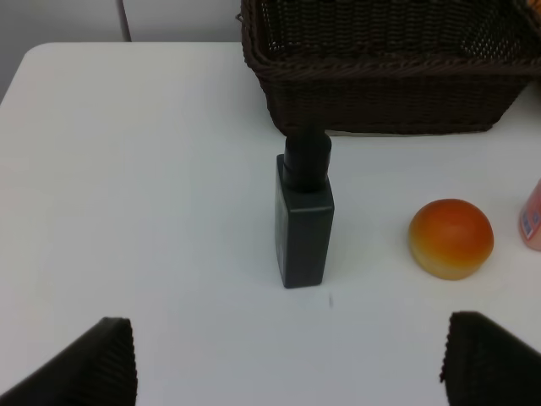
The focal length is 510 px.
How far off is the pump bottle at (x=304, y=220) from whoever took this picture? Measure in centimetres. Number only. 34.7
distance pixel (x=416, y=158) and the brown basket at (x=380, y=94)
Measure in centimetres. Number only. 8.6
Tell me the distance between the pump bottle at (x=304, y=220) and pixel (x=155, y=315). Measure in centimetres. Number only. 15.8
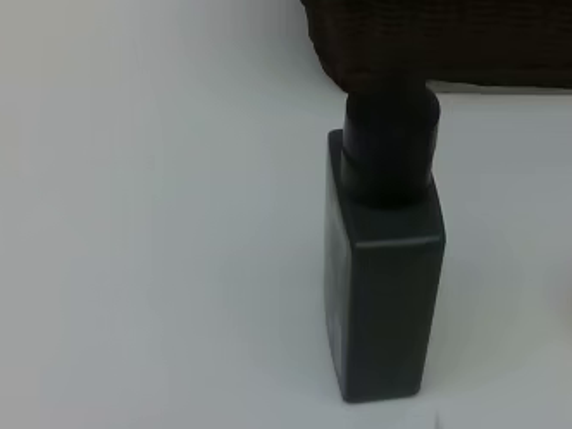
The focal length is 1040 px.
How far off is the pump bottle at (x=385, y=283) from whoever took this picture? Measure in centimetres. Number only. 35.7
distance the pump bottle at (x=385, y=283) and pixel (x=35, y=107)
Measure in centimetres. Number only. 27.3
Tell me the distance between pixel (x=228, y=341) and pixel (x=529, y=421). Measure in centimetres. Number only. 13.3
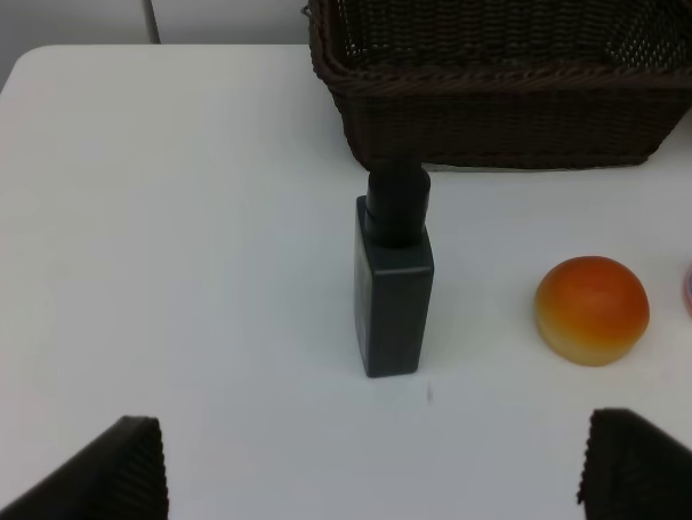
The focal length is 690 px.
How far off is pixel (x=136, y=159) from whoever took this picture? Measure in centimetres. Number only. 57.0
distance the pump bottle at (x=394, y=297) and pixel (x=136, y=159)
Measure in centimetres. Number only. 30.7
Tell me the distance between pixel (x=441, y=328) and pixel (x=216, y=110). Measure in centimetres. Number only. 29.6
